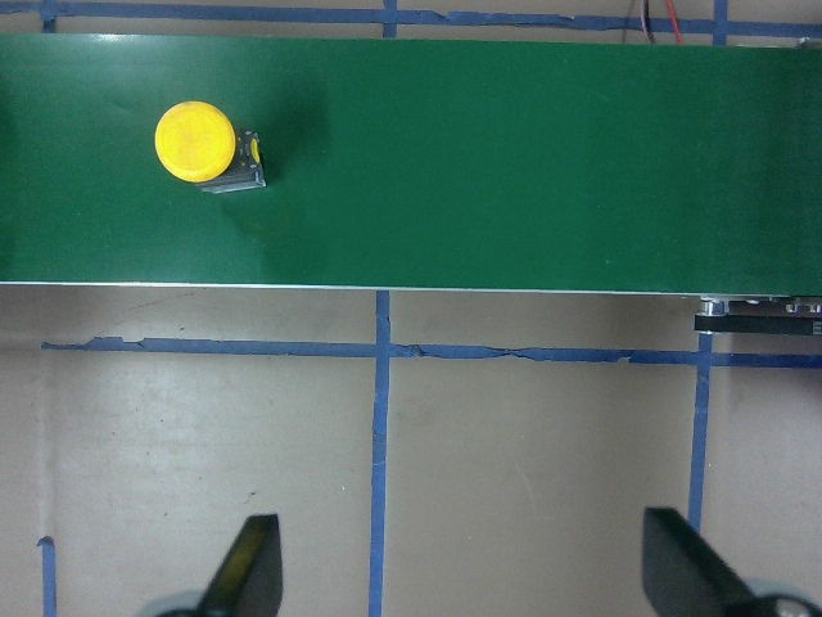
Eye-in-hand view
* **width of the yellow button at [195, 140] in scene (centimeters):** 4.0
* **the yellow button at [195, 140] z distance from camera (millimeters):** 306
